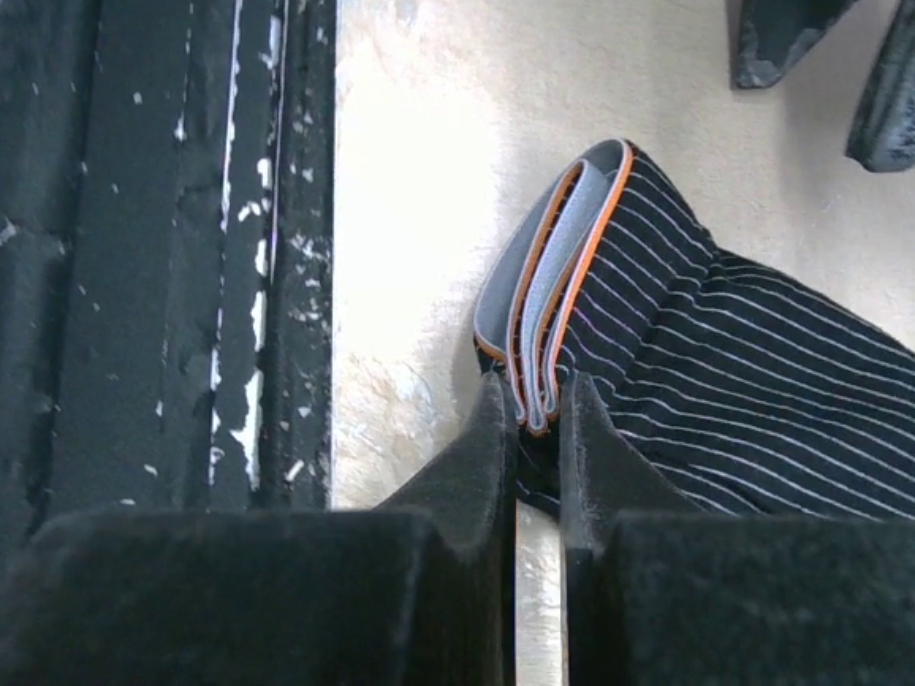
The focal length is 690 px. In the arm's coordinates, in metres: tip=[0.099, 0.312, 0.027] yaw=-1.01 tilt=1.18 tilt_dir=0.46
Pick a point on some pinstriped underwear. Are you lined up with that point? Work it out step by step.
Pinstriped underwear: pixel (793, 417)
Where the gripper would land, going straight down: (520, 401)
Gap right in the picture ≈ 0.072 m
Gap up in the picture ≈ -0.003 m
Picture right, in the arm's axes = (cos(yaw), sin(yaw)) = (cos(-1.01), sin(-1.01)) = (0.532, -0.847)
Picture up, in the arm's axes = (-sin(yaw), cos(yaw)) = (0.847, 0.532)
Move = gap right * picture right + gap up * picture up = 0.072 * (0.532, -0.847) + (-0.003) * (0.847, 0.532) = (0.036, -0.063) m
Target = tip + move = (0.099, 0.312) + (0.036, -0.063) = (0.135, 0.249) m
Length of the move = sqrt(0.036^2 + (-0.063)^2) = 0.073 m
Lined up (within 0.02 m)? 0.073 >= 0.02, so no
